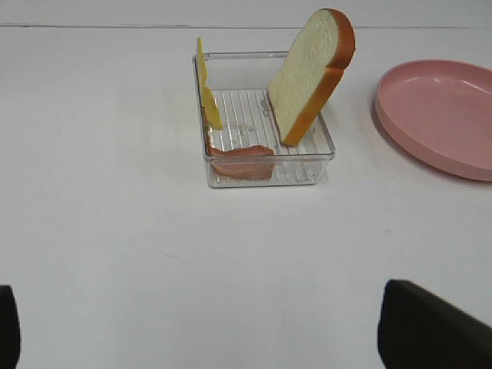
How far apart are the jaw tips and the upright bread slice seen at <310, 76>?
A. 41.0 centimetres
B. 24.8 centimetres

A

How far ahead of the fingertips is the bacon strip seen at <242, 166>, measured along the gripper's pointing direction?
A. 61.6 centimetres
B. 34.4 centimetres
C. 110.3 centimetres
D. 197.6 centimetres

B

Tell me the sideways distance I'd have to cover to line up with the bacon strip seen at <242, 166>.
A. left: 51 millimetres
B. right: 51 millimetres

B

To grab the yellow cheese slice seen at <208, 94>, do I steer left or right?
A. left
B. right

B

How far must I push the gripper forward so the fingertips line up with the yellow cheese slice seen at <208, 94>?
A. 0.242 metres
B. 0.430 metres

B

